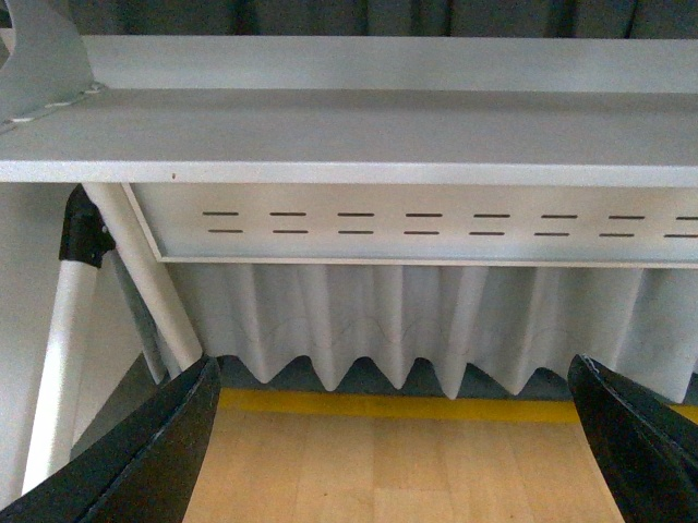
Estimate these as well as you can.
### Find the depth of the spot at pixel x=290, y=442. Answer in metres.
0.769 metres

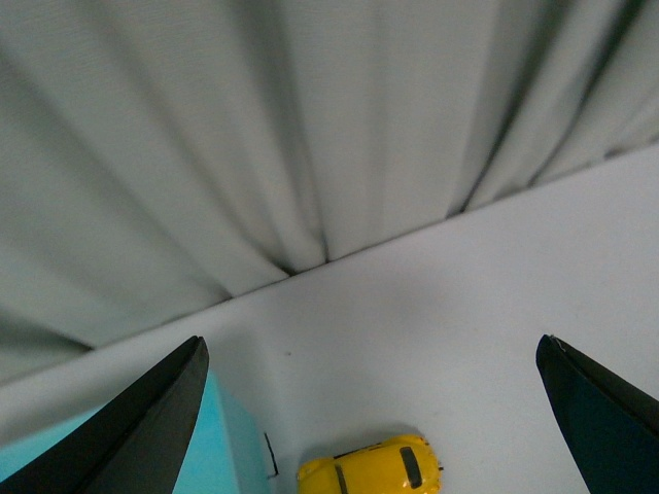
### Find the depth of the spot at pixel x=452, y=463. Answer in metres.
0.316 metres

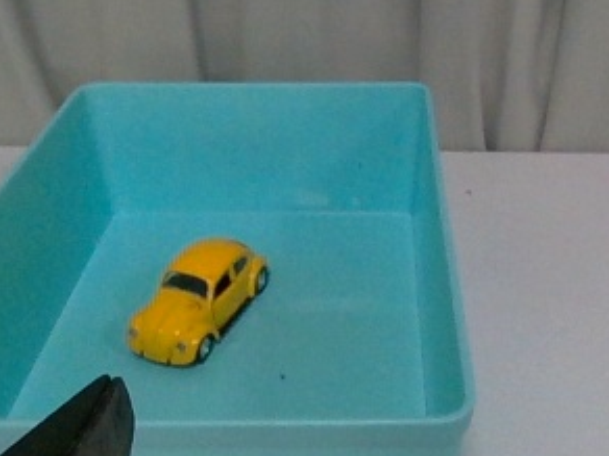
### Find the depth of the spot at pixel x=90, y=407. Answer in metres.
0.094 metres

